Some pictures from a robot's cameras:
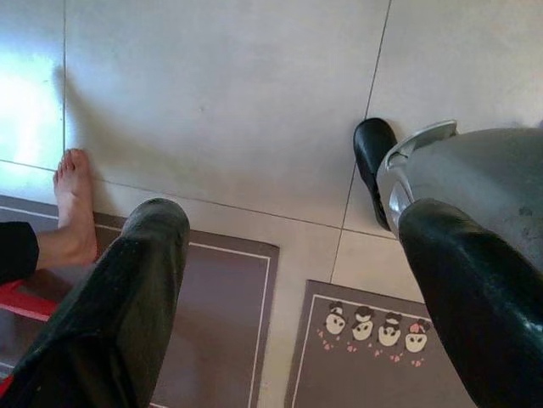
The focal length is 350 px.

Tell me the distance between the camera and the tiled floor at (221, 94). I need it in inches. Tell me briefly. 23.7 in.
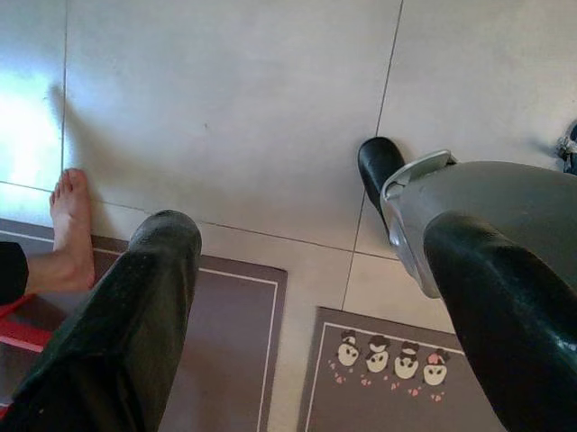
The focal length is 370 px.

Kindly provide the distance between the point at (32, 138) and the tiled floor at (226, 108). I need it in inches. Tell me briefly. 15.1 in
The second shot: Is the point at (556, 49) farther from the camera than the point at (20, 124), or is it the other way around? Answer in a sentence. The point at (20, 124) is farther.
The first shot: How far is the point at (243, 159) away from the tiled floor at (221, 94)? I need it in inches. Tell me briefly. 4.6 in or so.
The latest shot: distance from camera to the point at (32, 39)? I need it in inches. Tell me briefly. Around 25.7 in.
